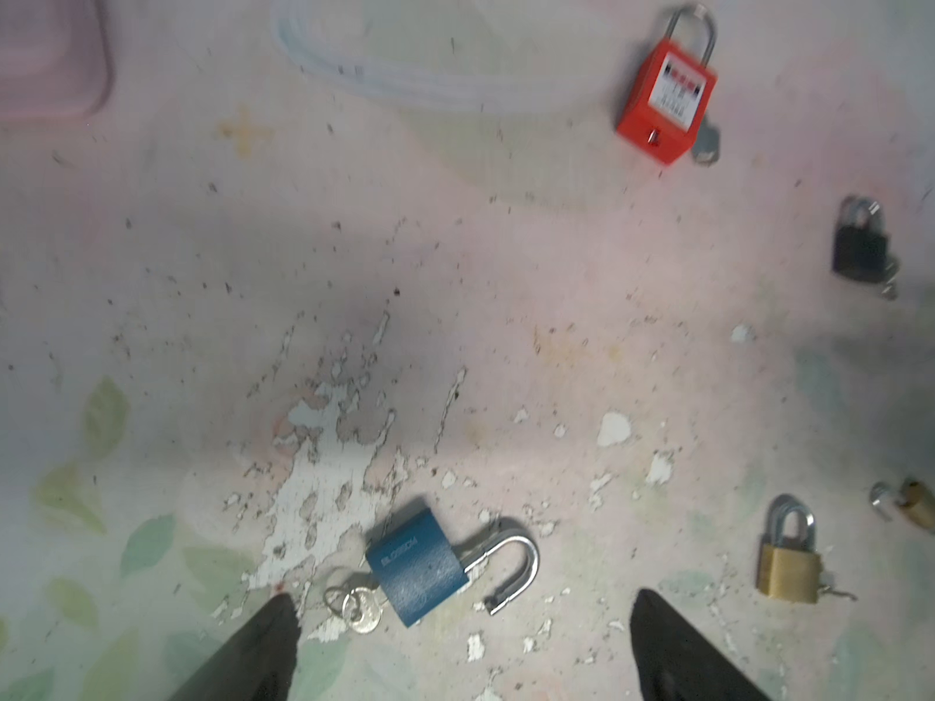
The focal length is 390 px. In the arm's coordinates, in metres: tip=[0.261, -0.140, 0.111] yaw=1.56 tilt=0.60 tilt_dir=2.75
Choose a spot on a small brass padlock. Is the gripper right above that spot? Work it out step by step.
Small brass padlock: at (789, 571)
Spot straight below the gripper: (407, 519)
Gap right in the picture: about 0.218 m
Gap up in the picture: about -0.039 m
Picture right, in the arm's axes = (cos(yaw), sin(yaw)) = (cos(1.56), sin(1.56)) = (0.011, 1.000)
Picture up, in the arm's axes = (-sin(yaw), cos(yaw)) = (-1.000, 0.011)
Move = gap right * picture right + gap up * picture up = 0.218 * (0.011, 1.000) + (-0.039) * (-1.000, 0.011) = (0.041, 0.218) m
New position = tip + move = (0.261, -0.140) + (0.041, 0.218) = (0.302, 0.078) m
Length of the move = sqrt(0.041^2 + 0.218^2) = 0.222 m
Lined up (within 0.02 m)? 0.222 >= 0.02, so no
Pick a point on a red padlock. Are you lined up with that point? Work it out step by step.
Red padlock: at (672, 89)
Spot straight below the gripper: (407, 519)
Gap right in the picture: about 0.140 m
Gap up in the picture: about 0.209 m
Picture right, in the arm's axes = (cos(yaw), sin(yaw)) = (cos(1.56), sin(1.56)) = (0.011, 1.000)
Picture up, in the arm's axes = (-sin(yaw), cos(yaw)) = (-1.000, 0.011)
Move = gap right * picture right + gap up * picture up = 0.140 * (0.011, 1.000) + 0.209 * (-1.000, 0.011) = (-0.207, 0.142) m
New position = tip + move = (0.261, -0.140) + (-0.207, 0.142) = (0.054, 0.002) m
Length of the move = sqrt((-0.207)^2 + 0.142^2) = 0.251 m
Lined up (within 0.02 m)? 0.251 >= 0.02, so no
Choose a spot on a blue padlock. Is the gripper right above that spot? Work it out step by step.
Blue padlock: at (419, 571)
Spot straight below the gripper: (407, 519)
Gap right in the picture: about 0.005 m
Gap up in the picture: about -0.020 m
Picture right, in the arm's axes = (cos(yaw), sin(yaw)) = (cos(1.56), sin(1.56)) = (0.011, 1.000)
Picture up, in the arm's axes = (-sin(yaw), cos(yaw)) = (-1.000, 0.011)
Move = gap right * picture right + gap up * picture up = 0.005 * (0.011, 1.000) + (-0.020) * (-1.000, 0.011) = (0.020, 0.005) m
New position = tip + move = (0.261, -0.140) + (0.020, 0.005) = (0.281, -0.135) m
Length of the move = sqrt(0.020^2 + 0.005^2) = 0.021 m
Lined up (within 0.02 m)? 0.021 >= 0.02, so no
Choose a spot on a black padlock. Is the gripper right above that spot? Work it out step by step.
Black padlock: at (863, 261)
Spot straight below the gripper: (407, 519)
Gap right in the picture: about 0.285 m
Gap up in the picture: about 0.135 m
Picture right, in the arm's axes = (cos(yaw), sin(yaw)) = (cos(1.56), sin(1.56)) = (0.011, 1.000)
Picture up, in the arm's axes = (-sin(yaw), cos(yaw)) = (-1.000, 0.011)
Move = gap right * picture right + gap up * picture up = 0.285 * (0.011, 1.000) + 0.135 * (-1.000, 0.011) = (-0.132, 0.286) m
New position = tip + move = (0.261, -0.140) + (-0.132, 0.286) = (0.129, 0.146) m
Length of the move = sqrt((-0.132)^2 + 0.286^2) = 0.315 m
Lined up (within 0.02 m)? 0.315 >= 0.02, so no
